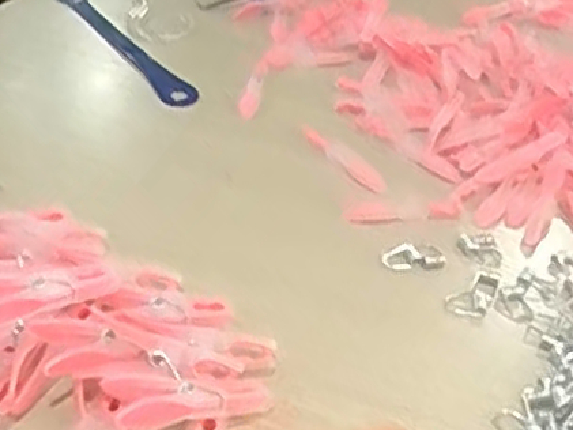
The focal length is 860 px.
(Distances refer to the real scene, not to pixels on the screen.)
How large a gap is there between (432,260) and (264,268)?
0.10 m

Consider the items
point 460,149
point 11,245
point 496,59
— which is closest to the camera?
point 11,245

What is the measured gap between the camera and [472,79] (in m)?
0.67

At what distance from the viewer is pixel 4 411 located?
1.290 ft

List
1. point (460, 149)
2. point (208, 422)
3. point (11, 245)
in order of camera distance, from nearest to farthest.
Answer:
1. point (208, 422)
2. point (11, 245)
3. point (460, 149)

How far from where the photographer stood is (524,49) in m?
0.71

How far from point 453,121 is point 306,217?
155 mm

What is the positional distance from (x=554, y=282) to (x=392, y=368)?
12.3cm

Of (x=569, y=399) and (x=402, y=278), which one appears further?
(x=402, y=278)

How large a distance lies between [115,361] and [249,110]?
27.1cm

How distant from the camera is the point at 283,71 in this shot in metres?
0.68

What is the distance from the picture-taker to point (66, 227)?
19.28 inches

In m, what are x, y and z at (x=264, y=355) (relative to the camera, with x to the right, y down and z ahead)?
(-0.011, 0.071, 0.432)

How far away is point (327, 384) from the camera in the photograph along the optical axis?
1.428ft

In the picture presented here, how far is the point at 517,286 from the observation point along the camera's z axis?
1.634 feet

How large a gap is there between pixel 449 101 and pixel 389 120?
0.05 metres

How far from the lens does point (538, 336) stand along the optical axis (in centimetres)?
46.7

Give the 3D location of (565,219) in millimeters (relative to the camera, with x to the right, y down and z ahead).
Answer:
(178, 3, 546)

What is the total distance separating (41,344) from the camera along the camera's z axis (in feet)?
1.35

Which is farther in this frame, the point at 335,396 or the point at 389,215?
the point at 389,215

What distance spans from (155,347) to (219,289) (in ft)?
0.22

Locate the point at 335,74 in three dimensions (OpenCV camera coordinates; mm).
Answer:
(39, -111, 676)

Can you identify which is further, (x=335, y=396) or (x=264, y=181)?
(x=264, y=181)
